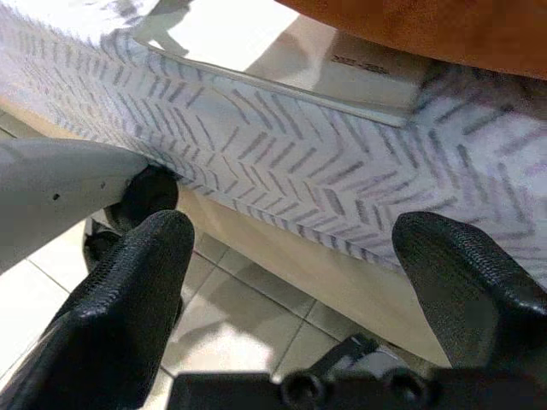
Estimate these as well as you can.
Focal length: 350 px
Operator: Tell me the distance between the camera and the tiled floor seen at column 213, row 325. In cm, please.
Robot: From the viewpoint of this photo, the tiled floor seen at column 213, row 325 is 61 cm away.
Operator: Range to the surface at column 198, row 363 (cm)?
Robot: The camera is separated from the surface at column 198, row 363 by 58 cm.
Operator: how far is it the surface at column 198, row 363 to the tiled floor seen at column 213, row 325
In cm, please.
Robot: The Euclidean distance from the surface at column 198, row 363 to the tiled floor seen at column 213, row 325 measures 6 cm.
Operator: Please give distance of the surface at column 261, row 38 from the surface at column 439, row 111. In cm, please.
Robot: The straight-line distance between the surface at column 261, row 38 and the surface at column 439, row 111 is 13 cm.
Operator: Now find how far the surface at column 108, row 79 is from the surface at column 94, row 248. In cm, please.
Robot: The 3D distance between the surface at column 94, row 248 and the surface at column 108, row 79 comes to 21 cm.
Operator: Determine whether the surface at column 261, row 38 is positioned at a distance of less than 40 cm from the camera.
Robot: Yes
